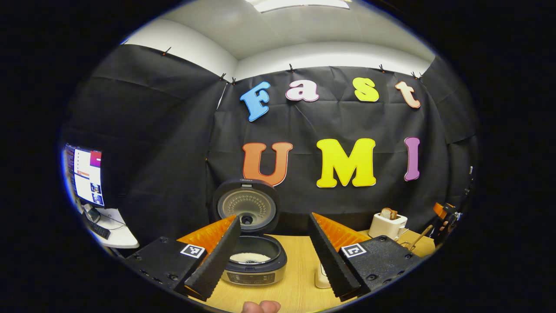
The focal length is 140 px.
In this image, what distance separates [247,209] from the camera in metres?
0.421

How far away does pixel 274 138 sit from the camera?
83.6 cm

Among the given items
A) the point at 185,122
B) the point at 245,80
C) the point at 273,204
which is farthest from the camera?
the point at 245,80

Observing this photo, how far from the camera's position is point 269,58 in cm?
144.0

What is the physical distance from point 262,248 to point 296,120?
2.514 ft

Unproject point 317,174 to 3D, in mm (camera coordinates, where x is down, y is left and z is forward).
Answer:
(102, -213, 694)

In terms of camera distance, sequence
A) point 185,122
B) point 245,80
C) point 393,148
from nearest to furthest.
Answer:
point 393,148
point 185,122
point 245,80

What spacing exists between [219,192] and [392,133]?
2.945 ft

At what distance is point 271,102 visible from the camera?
0.893 metres

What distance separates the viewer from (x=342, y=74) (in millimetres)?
710

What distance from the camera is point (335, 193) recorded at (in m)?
0.645

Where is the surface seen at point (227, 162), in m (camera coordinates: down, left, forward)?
(0.034, 0.324, 0.862)

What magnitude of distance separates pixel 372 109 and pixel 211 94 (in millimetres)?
1174

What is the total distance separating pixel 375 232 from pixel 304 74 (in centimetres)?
123.4

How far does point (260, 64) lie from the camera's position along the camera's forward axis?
1469 mm

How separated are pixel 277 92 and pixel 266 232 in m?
0.960

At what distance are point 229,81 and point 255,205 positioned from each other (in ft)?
4.142

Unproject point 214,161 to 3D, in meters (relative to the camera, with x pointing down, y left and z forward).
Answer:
(0.025, 0.426, 0.872)

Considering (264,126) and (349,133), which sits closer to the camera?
(349,133)

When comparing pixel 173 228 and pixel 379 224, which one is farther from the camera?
pixel 173 228

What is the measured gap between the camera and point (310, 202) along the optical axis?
2.204 feet

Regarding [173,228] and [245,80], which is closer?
[173,228]

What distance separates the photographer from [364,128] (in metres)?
0.636
